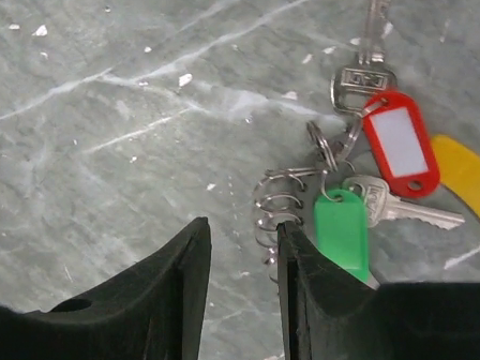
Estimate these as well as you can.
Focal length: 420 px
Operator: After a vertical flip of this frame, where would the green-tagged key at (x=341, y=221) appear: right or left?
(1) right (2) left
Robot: 1
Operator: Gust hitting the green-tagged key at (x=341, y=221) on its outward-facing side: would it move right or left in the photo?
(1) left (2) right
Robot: 1
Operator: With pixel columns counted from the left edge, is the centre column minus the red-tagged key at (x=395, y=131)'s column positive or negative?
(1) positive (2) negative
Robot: 2
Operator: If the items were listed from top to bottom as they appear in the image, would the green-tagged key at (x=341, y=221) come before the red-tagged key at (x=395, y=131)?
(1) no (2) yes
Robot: 1
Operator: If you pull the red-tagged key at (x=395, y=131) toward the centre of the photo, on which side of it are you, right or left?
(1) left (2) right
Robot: 1
